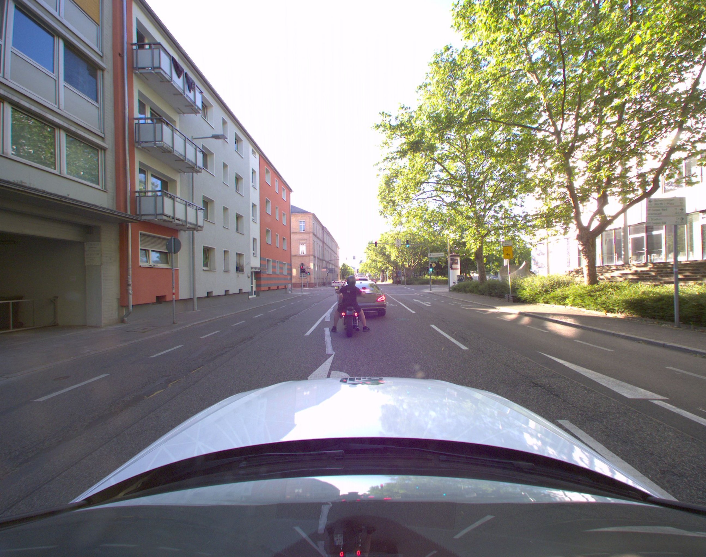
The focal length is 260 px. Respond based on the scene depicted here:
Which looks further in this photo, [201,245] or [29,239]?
[201,245]

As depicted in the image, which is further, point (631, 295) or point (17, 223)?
point (631, 295)

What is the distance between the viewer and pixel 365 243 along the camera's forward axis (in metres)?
75.4

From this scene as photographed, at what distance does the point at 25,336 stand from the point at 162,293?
4214mm

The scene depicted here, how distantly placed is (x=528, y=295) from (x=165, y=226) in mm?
17600

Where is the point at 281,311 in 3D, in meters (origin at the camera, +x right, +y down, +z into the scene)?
(-3.86, 1.73, 13.31)

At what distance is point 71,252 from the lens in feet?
29.6

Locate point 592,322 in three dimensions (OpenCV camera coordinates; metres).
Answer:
(7.38, 1.43, 8.32)

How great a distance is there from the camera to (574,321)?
8.65m

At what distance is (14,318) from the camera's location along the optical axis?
8670 mm

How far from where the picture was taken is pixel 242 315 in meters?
12.4

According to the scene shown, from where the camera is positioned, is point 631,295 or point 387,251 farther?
point 387,251

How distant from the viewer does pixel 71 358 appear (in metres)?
5.83

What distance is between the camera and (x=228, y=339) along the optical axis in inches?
282

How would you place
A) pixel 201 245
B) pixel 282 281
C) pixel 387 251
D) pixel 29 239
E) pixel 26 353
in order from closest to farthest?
pixel 26 353 < pixel 29 239 < pixel 201 245 < pixel 282 281 < pixel 387 251

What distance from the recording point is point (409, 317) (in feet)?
33.5

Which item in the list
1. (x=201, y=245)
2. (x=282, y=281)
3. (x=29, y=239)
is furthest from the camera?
(x=282, y=281)

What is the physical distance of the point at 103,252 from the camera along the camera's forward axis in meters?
8.92

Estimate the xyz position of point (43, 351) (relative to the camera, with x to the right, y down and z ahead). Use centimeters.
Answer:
(-733, 171, 616)

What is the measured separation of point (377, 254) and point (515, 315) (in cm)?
6505

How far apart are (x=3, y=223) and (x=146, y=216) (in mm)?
3475

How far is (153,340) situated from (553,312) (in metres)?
13.9

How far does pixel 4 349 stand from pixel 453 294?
22.7 metres
